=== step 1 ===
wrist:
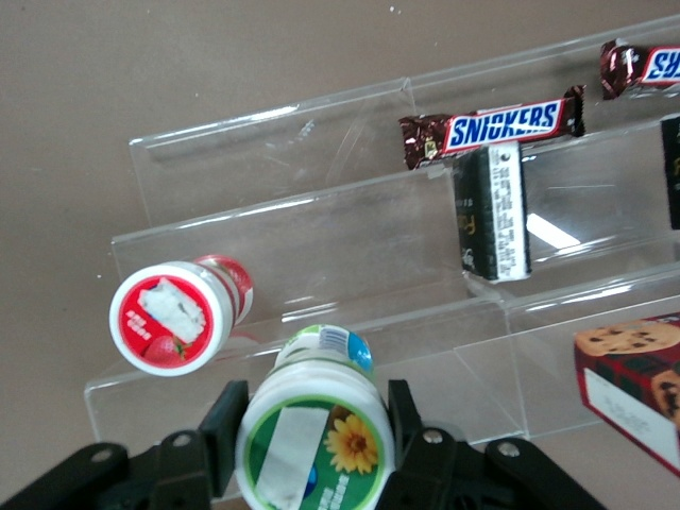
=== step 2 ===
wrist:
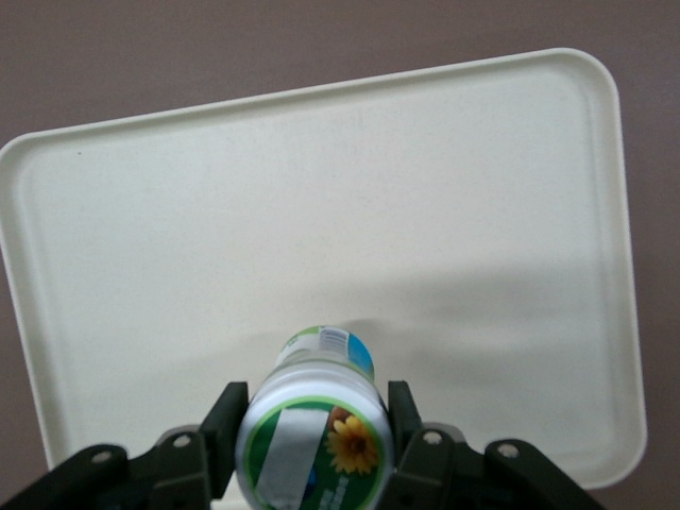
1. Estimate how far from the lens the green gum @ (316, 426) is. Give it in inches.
5.3
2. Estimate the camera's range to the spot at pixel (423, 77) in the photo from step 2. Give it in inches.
9.8
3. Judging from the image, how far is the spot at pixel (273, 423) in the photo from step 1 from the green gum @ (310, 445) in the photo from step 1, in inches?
0.6
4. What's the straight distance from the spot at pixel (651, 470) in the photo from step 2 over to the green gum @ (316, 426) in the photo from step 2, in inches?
10.4
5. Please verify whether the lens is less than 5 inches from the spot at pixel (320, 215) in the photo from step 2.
No.
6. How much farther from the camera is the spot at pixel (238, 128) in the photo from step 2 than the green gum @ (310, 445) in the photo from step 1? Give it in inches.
5.0
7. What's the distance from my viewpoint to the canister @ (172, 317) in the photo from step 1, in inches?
7.6
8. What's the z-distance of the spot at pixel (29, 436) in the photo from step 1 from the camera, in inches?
14.6
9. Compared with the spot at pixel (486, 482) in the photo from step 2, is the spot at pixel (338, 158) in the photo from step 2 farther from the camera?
Yes.
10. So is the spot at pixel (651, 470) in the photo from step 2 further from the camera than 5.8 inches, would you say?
Yes.
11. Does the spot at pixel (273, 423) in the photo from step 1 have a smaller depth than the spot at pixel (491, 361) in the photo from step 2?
Yes.
